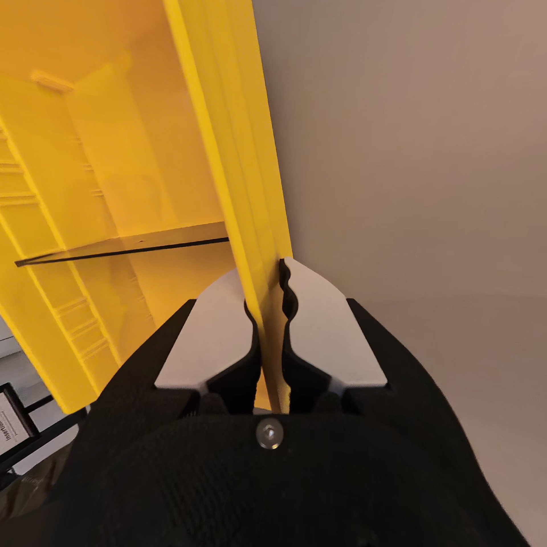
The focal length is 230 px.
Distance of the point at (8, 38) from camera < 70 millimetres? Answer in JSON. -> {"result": false}
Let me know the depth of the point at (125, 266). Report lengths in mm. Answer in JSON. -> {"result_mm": 225}
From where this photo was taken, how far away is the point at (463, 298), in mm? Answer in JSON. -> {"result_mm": 146}
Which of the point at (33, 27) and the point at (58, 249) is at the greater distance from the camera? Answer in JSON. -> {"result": "point at (58, 249)"}
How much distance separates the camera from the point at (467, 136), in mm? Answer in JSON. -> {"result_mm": 126}
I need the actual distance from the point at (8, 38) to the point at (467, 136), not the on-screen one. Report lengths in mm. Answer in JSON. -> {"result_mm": 284}
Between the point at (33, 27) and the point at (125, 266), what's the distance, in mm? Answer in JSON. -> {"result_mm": 167}
